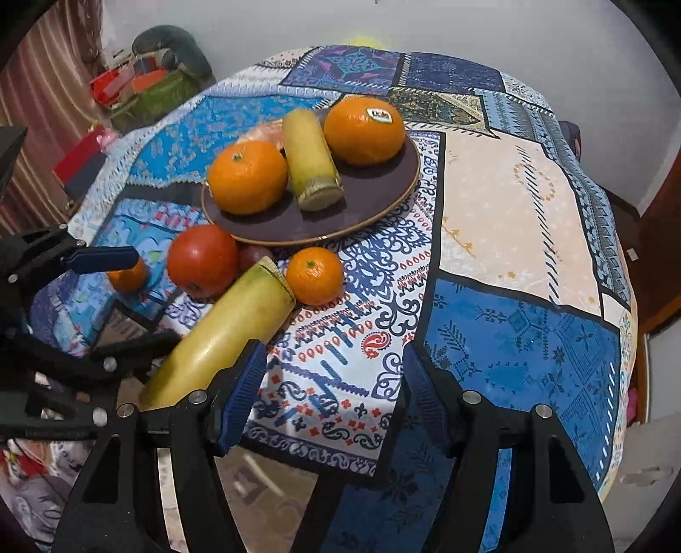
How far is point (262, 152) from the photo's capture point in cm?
17.5

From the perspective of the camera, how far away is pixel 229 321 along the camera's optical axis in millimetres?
129

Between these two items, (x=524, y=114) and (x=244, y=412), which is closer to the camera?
(x=244, y=412)

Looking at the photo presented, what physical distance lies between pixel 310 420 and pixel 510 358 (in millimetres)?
125

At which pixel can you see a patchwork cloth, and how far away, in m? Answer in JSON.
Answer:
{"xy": [511, 213], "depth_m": 0.186}

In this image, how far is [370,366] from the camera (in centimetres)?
13.8

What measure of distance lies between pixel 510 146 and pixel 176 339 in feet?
1.238

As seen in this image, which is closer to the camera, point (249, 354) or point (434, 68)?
point (249, 354)

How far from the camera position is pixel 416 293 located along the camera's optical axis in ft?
0.514

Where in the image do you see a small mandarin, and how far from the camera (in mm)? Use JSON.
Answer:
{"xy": [314, 275], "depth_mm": 143}

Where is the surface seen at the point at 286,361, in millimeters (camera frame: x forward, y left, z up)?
(139, 26, -44)

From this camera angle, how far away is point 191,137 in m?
0.288

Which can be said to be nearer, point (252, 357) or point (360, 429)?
point (252, 357)

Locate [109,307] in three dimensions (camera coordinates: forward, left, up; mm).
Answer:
(170, 197, -23)

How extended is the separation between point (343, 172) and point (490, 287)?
0.493 feet

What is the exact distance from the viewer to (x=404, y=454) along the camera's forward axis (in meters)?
0.115

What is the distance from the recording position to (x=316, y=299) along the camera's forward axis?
0.147 metres

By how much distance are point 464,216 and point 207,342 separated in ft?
0.660

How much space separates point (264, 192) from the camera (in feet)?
0.584

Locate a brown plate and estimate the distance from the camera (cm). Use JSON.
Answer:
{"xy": [375, 204], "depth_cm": 18.0}

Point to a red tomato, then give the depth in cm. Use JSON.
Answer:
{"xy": [202, 260], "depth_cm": 14.4}
